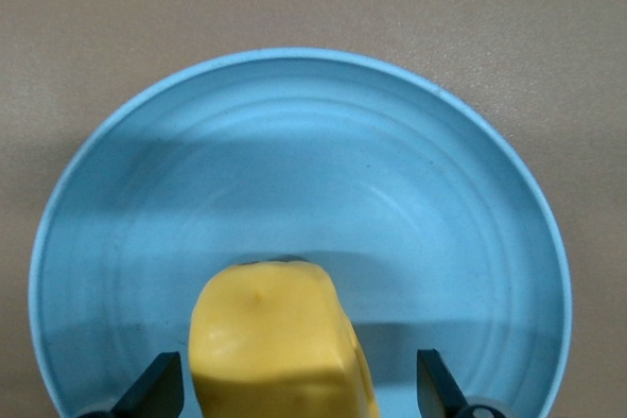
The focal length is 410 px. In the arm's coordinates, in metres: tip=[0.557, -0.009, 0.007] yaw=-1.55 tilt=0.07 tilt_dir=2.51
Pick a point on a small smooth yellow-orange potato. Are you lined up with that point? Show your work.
Small smooth yellow-orange potato: at (283, 364)
Spot straight below the gripper: (300, 362)
Offset right in the image: about -0.002 m
Offset up in the image: about 0.020 m
Image right, in the arm's axes = (cos(yaw), sin(yaw)) = (cos(-1.55), sin(-1.55)) = (0.021, -1.000)
Image up, in the arm's axes = (-sin(yaw), cos(yaw)) = (1.000, 0.021)
Move = offset right * image right + offset up * image up = -0.002 * (0.021, -1.000) + 0.020 * (1.000, 0.021) = (0.020, 0.002) m
Target = tip + move = (0.557, -0.009) + (0.020, 0.002) = (0.577, -0.007) m
Distance to move = sqrt(0.020^2 + 0.002^2) = 0.02010 m
Lined up (within 0.02 m)? 0.02010 >= 0.02, so no
